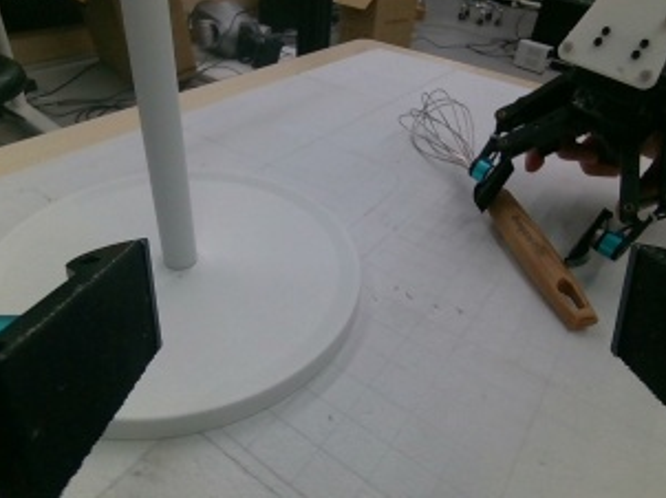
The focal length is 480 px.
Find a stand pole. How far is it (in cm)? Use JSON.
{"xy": [153, 113], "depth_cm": 22.0}
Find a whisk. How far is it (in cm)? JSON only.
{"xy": [521, 228], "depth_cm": 33.0}
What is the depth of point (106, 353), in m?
0.075
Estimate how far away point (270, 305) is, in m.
0.257
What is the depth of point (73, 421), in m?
0.066
